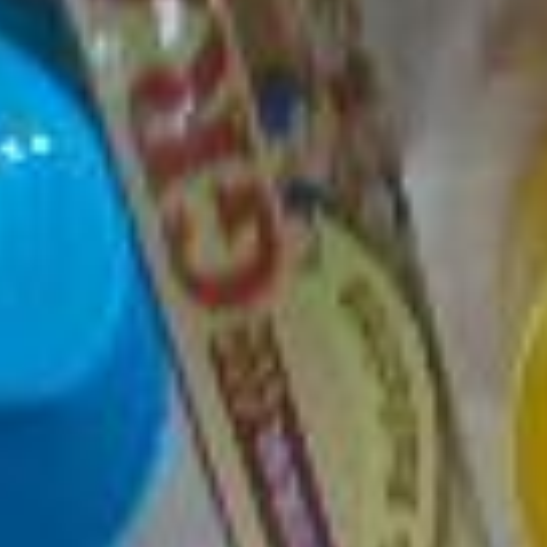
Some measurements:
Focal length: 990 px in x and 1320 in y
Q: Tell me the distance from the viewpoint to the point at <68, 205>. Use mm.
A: ~240 mm
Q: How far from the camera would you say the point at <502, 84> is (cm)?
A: ~25.6 cm
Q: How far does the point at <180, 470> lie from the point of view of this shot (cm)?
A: ~27.0 cm
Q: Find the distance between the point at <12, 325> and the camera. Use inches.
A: ~9.8 in
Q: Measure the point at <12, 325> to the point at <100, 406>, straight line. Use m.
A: ~0.028 m
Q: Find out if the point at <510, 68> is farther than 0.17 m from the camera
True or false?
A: True
